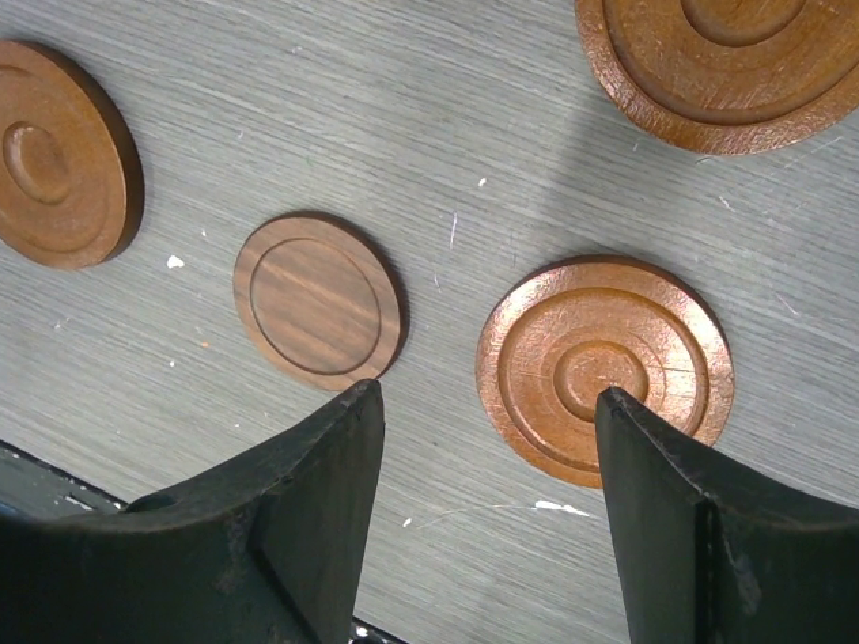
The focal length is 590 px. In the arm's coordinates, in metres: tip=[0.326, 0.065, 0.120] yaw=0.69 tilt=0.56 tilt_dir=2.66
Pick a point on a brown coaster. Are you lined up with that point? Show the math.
Brown coaster: at (33, 128)
Spot straight below the gripper: (551, 284)
Offset right in the picture ~ -0.256 m
Offset up in the picture ~ 0.061 m
Picture right, in the arm's axes = (cos(yaw), sin(yaw)) = (cos(0.69), sin(0.69)) = (0.771, 0.637)
Picture up, in the arm's axes = (-sin(yaw), cos(yaw)) = (-0.637, 0.771)
Move = offset right * picture right + offset up * picture up = -0.256 * (0.771, 0.637) + 0.061 * (-0.637, 0.771) = (-0.236, -0.116) m
Goal = tip + move = (0.326, 0.065) + (-0.236, -0.116) = (0.090, -0.051) m
Distance to move = sqrt((-0.236)**2 + (-0.116)**2) = 0.263 m
Lined up (within 0.02 m)? 0.263 >= 0.02, so no
